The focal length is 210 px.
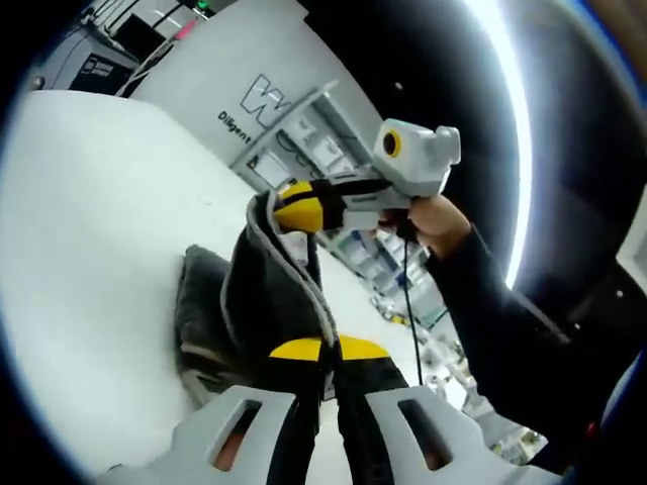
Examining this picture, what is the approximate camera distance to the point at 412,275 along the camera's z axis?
4079 mm

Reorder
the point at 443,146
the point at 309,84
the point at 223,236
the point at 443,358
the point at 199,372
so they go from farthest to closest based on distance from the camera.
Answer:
the point at 309,84 > the point at 443,358 > the point at 223,236 > the point at 443,146 > the point at 199,372

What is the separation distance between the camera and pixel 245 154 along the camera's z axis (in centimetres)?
233.8

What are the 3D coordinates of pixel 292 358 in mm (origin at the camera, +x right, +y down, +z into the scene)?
(-15, 49, 81)

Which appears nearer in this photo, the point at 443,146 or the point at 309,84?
the point at 443,146

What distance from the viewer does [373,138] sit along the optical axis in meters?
2.940

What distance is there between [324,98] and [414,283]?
386.8 centimetres

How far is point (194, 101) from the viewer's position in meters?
1.699

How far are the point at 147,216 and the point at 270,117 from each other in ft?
8.388

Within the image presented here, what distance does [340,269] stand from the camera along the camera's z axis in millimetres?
1266

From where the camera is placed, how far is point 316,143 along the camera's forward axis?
81.21 inches

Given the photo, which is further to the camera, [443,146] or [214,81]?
[214,81]

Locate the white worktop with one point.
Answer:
(91, 253)

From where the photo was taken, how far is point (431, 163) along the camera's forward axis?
185 millimetres

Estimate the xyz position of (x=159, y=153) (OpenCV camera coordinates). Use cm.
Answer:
(-39.5, -21.0, 35.7)

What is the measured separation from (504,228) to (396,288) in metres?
2.498

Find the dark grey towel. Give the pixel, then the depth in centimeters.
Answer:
[265, 293], 14.3 centimeters

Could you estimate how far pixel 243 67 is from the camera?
1.727 m

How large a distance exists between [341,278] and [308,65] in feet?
8.606
